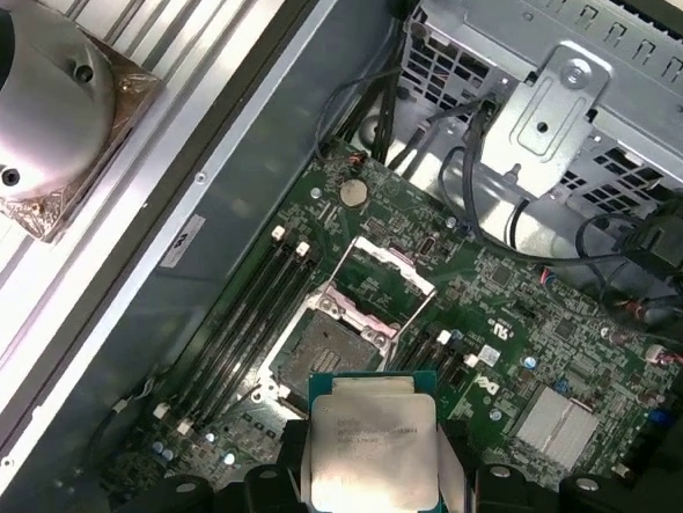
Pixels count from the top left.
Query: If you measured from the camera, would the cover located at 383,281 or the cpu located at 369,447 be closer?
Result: the cpu
